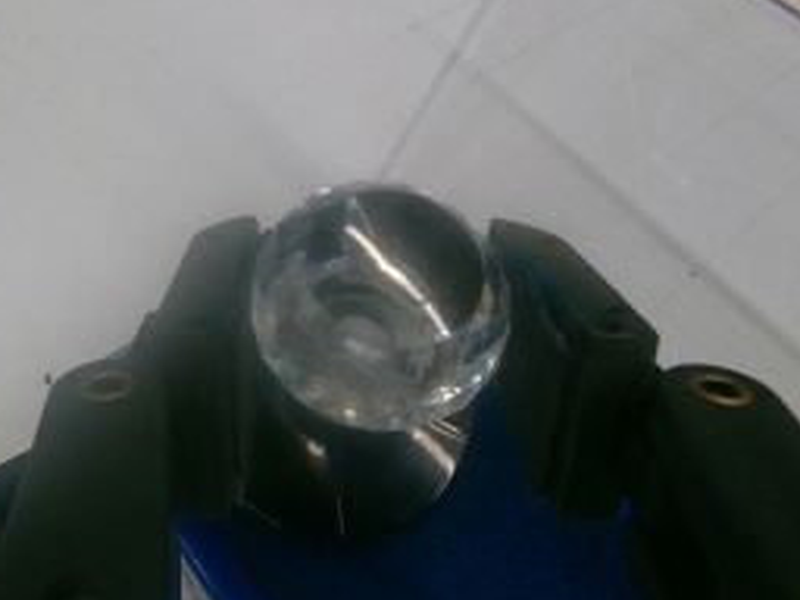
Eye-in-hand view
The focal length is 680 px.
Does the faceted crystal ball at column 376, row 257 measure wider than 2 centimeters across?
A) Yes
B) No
A) Yes
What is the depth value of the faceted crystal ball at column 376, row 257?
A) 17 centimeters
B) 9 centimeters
B) 9 centimeters
